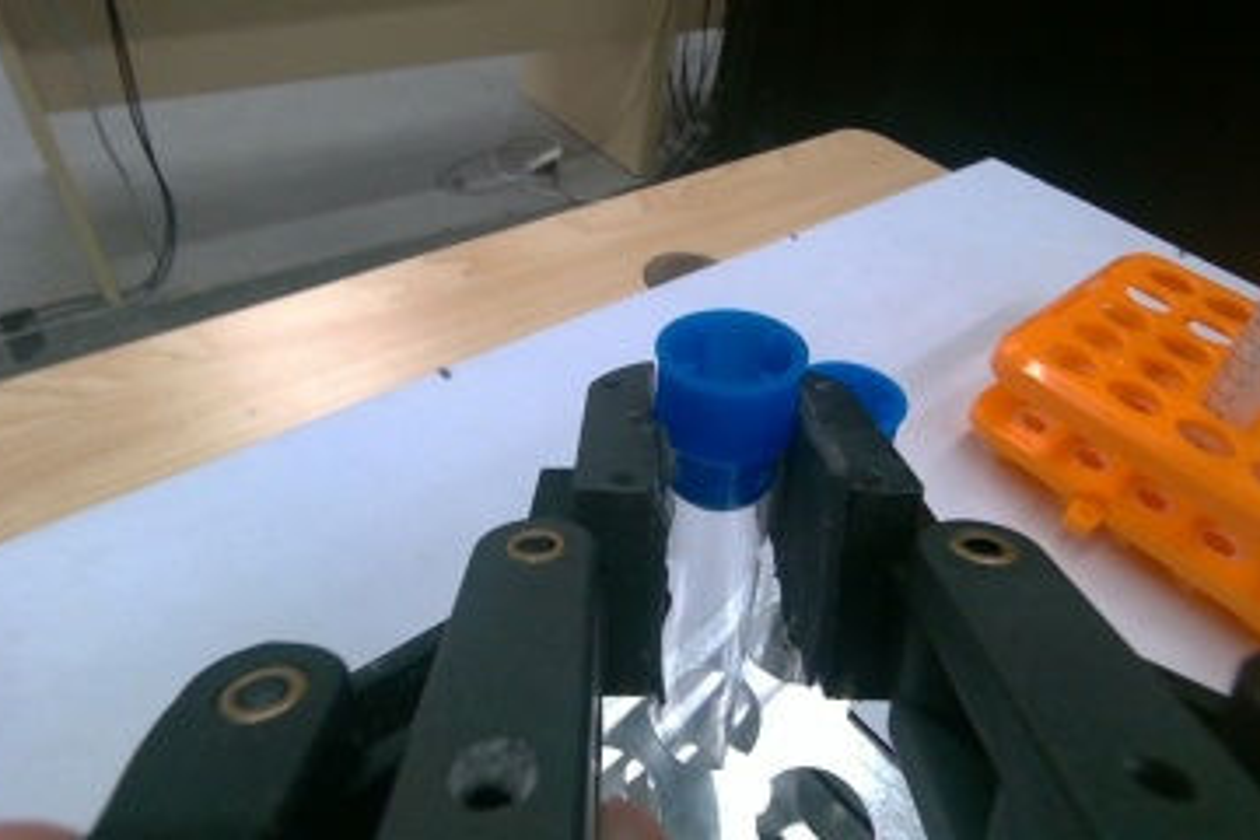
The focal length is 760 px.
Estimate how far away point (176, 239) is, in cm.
147.2
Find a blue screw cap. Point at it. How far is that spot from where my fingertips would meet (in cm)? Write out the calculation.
Where the fingertips would meet: pixel (700, 433), depth ≈ 11.2 cm
Blue screw cap: pixel (729, 460), depth ≈ 9.4 cm
Forward = object depth - fingertip depth = 9.4 - 11.2 = -1.8 cm
Right of the fingertips ≈ 0.2 cm
Down from the fingertips ≈ 0.3 cm
Straight-line distance = sqrt(forward^2 + right^2 + down^2) = sqrt((-1.8)^2 + 0.2^2 + 0.3^2) = 1.8 cm
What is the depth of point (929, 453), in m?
0.285
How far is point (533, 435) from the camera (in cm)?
26.9
